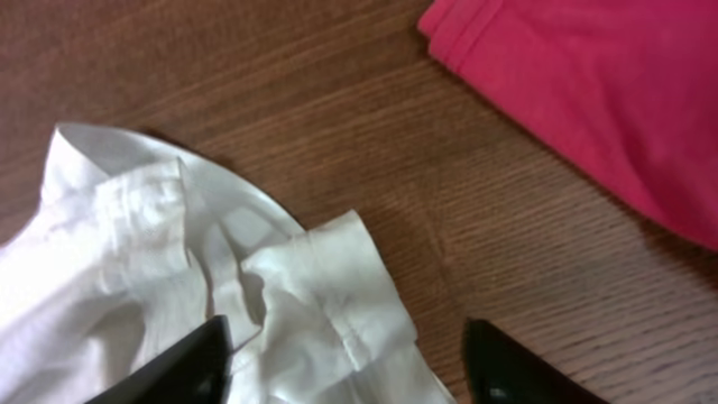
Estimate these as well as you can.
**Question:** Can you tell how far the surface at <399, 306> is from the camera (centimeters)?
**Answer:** 13.0 centimetres

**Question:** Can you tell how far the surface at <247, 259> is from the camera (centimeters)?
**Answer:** 13.3 centimetres

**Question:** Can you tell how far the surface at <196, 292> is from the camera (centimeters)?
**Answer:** 13.3 centimetres

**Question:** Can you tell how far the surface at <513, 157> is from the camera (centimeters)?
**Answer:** 13.5 centimetres

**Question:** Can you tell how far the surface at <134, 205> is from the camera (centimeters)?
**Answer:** 13.4 centimetres

